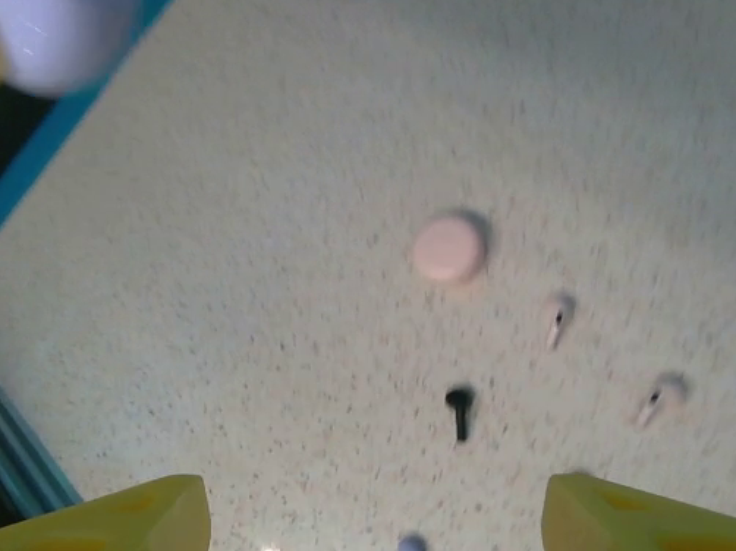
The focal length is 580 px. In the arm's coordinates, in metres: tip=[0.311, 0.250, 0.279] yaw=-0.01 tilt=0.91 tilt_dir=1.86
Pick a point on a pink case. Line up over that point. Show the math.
Pink case: at (449, 246)
Spot straight below the gripper: (544, 521)
Error right in the picture ≈ -0.038 m
Error up in the picture ≈ 0.170 m
Picture right, in the arm's axes = (cos(yaw), sin(yaw)) = (cos(-0.01), sin(-0.01)) = (1.000, -0.010)
Picture up, in the arm's axes = (-sin(yaw), cos(yaw)) = (0.010, 1.000)
Move = error right × picture right + error up × picture up = -0.038 × (1.000, -0.010) + 0.170 × (0.010, 1.000) = (-0.036, 0.170) m
New position = tip + move = (0.311, 0.250) + (-0.036, 0.170) = (0.275, 0.420) m
Distance to move = √((-0.036)² + 0.170²) = 0.174 m
Lined up before the move (within 0.02 m)? 0.174 ≥ 0.02, so no
